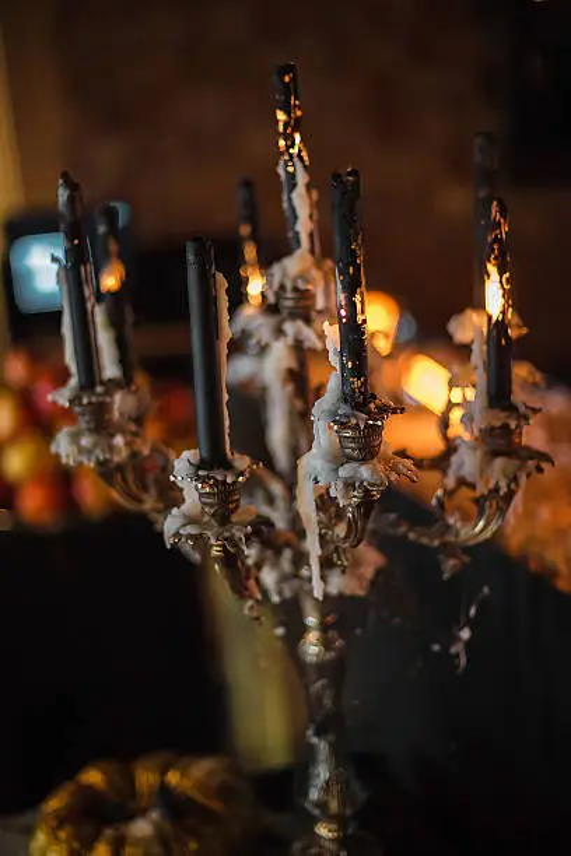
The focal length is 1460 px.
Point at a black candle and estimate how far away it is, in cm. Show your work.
Pixel: (351, 287)
Endpoints: (346, 172), (360, 410)
Size in the image = sqrt((360 - 346)**2 + (410 - 172)**2) = 238 px
Actual size ~ 18.9 cm
Distance = focal length * actual size / size in the image = 1460 * 18.9 / 238 = 115.9 cm
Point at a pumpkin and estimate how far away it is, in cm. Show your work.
Pixel: (147, 809)
Endpoints: (38, 820), (254, 803)
Size in the image = sqrt((254 - 38)**2 + (820 - 803)**2) = 217 px
Actual size ~ 21.3 cm
Distance = focal length * actual size / size in the image = 1460 * 21.3 / 217 = 143.3 cm
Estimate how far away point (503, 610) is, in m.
1.66
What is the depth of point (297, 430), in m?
1.47
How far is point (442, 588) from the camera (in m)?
1.64
